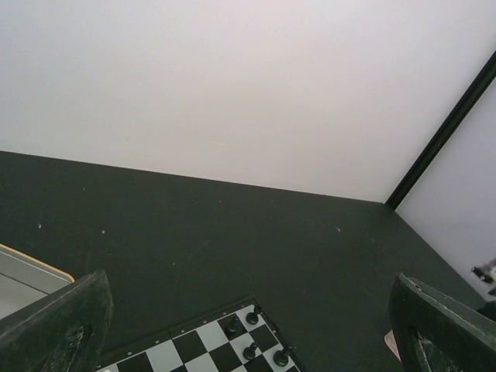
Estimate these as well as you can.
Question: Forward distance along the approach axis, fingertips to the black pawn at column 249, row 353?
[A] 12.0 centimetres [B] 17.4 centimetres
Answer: B

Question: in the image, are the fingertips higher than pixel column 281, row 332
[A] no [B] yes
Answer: B

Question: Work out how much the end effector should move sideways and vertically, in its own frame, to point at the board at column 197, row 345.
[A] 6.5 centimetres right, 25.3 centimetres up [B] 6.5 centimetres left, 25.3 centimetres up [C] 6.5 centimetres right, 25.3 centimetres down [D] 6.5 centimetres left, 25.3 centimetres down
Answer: D

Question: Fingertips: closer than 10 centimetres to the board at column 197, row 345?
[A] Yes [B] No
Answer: B

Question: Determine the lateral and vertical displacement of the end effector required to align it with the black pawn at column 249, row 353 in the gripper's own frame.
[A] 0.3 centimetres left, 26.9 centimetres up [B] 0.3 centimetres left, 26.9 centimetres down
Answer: B

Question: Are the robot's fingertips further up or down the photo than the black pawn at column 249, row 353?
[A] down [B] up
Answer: B

